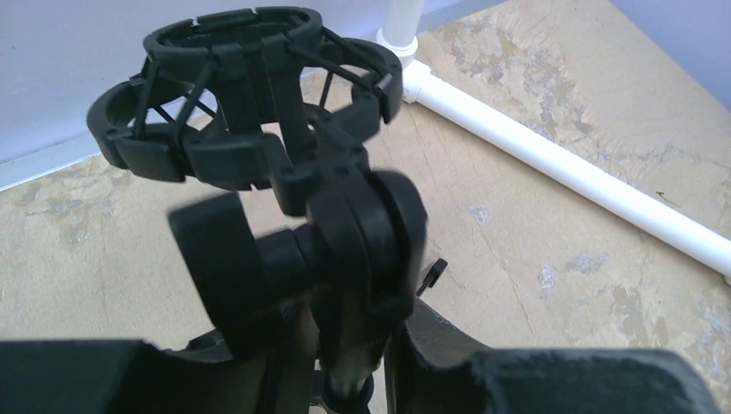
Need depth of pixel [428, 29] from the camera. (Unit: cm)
36.9
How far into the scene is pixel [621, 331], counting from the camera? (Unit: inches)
10.8
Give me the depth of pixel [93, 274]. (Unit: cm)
22.8
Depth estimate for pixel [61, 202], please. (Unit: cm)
24.2
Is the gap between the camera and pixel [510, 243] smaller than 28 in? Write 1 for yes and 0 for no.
1
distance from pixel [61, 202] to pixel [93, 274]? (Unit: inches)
2.2
